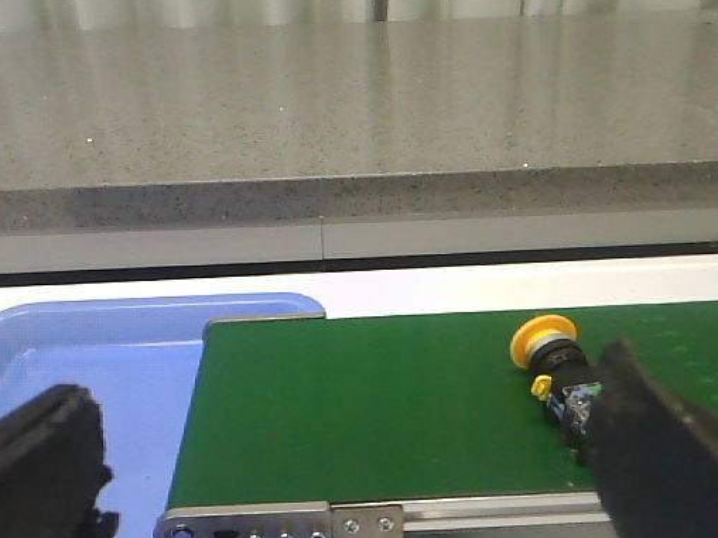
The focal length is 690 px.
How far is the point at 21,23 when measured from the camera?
1047 mm

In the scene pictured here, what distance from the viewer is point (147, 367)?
0.514 m

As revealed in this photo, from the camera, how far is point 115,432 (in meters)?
0.458

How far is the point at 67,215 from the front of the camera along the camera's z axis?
1.929 ft

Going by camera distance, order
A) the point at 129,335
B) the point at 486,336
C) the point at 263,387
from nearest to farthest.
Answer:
the point at 263,387 < the point at 486,336 < the point at 129,335

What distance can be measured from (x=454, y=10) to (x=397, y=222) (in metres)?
0.657

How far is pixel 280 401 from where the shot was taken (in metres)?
0.384

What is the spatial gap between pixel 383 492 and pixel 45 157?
0.470 meters

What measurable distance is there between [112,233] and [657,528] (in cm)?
57.9

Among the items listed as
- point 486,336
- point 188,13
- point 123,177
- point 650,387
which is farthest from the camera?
point 188,13

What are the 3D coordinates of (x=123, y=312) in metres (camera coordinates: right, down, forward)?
(-0.180, 0.034, 0.529)

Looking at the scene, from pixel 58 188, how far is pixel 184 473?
1.085 feet

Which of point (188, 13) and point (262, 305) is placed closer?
point (262, 305)

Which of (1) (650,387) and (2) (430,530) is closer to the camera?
(1) (650,387)

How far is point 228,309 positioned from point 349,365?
0.521 feet

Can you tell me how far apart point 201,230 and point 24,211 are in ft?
0.480

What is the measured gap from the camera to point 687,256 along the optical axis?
2.083 feet

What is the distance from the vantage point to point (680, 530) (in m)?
0.081

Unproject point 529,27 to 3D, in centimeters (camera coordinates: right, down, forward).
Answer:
(25.2, -35.8, 103.5)

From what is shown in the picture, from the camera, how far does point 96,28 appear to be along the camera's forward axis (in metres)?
1.056

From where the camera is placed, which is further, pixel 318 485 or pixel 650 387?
pixel 318 485

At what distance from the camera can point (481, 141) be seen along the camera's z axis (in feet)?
2.107

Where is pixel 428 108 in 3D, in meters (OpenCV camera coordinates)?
(0.074, -0.170, 0.734)
